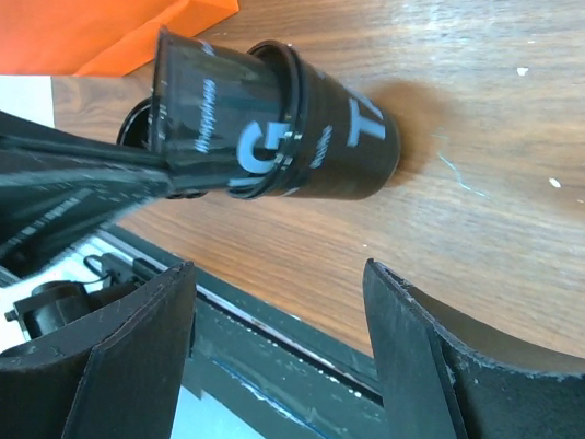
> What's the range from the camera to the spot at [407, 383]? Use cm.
~9.9 cm
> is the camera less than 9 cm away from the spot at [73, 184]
No
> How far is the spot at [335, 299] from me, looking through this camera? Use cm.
~35.5 cm
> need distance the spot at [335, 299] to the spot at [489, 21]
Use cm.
~22.3 cm
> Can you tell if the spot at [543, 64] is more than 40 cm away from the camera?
No
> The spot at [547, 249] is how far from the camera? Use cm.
~24.8 cm
